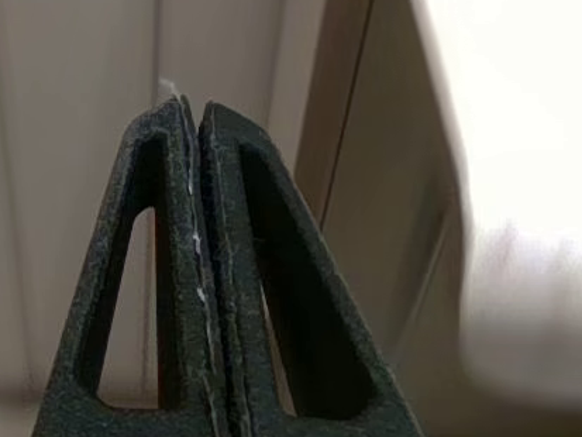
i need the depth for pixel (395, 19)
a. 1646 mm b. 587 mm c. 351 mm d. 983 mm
c
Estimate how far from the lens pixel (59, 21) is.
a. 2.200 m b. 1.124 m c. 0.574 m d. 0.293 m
c
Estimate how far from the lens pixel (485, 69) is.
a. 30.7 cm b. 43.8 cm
a
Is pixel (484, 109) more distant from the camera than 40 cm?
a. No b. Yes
a
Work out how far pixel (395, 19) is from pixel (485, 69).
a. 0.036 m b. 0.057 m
b
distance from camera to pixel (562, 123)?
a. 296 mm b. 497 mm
a
